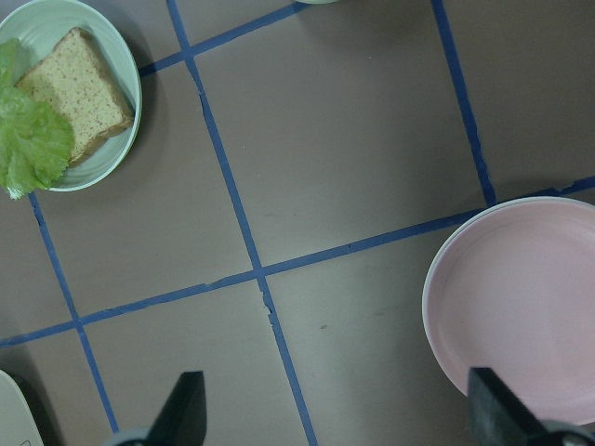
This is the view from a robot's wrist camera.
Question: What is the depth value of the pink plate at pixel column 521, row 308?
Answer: 0.41 meters

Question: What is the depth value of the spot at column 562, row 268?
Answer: 0.39 meters

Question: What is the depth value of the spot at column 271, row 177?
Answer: 0.45 meters

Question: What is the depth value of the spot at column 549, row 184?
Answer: 0.39 meters

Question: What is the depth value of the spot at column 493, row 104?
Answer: 0.39 meters

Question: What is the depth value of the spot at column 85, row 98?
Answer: 0.45 meters

